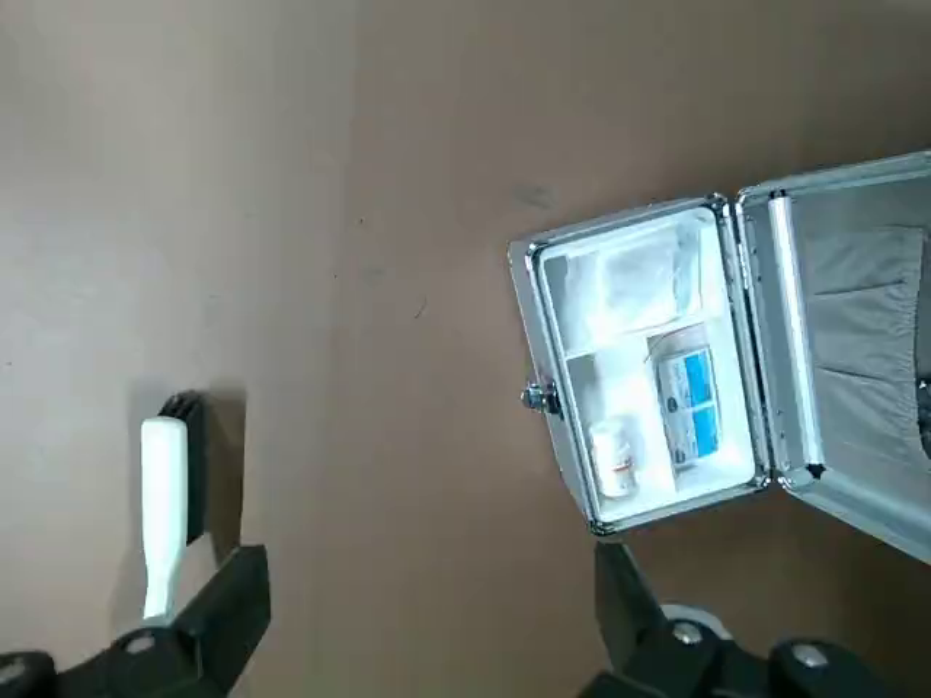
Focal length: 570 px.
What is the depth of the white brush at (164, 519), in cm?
49.0
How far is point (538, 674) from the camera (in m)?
0.626
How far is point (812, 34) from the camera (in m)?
0.519
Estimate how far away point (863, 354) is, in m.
0.382
